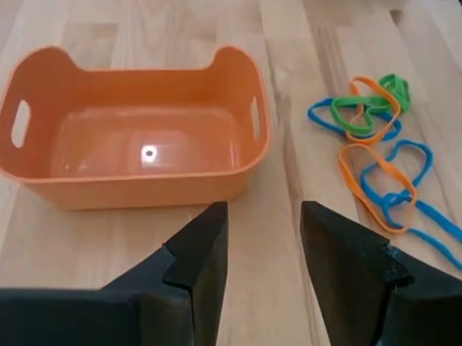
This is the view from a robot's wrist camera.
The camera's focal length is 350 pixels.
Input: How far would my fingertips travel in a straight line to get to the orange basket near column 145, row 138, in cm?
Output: 17.3 centimeters
